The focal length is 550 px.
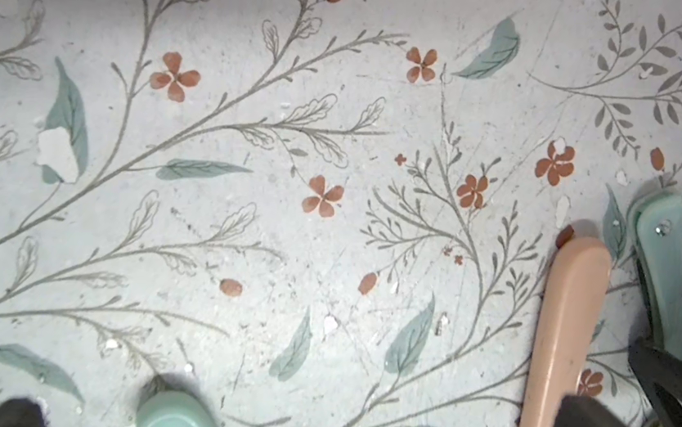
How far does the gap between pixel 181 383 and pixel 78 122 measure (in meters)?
0.091

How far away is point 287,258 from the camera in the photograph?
0.194m

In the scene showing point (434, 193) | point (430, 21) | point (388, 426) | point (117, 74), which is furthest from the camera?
point (388, 426)

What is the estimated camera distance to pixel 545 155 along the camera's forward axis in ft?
0.705

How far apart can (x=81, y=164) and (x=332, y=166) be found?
8.0 cm

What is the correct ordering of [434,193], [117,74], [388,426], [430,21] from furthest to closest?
[388,426] > [434,193] > [430,21] > [117,74]

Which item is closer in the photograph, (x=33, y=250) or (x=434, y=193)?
(x=33, y=250)

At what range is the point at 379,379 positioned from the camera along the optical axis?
22.1 centimetres

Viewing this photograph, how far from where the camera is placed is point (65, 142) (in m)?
0.162

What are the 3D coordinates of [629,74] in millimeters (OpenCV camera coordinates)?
(112, -52, 216)

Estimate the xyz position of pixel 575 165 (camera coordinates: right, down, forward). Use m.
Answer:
(0.091, -0.019, 0.221)

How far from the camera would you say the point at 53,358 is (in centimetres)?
18.1

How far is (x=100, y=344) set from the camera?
0.606 ft

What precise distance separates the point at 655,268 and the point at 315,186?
0.149 m

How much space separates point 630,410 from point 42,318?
9.75 inches

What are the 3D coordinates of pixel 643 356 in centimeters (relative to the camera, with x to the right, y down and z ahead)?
(12.4, 5.3, 24.6)

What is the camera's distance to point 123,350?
188 mm

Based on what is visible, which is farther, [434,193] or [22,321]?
[434,193]

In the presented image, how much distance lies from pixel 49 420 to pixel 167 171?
0.282 feet

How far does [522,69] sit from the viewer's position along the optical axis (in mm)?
200

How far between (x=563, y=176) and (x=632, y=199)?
39mm

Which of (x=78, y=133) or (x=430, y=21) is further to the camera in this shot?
(x=430, y=21)

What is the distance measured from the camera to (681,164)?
0.239 m
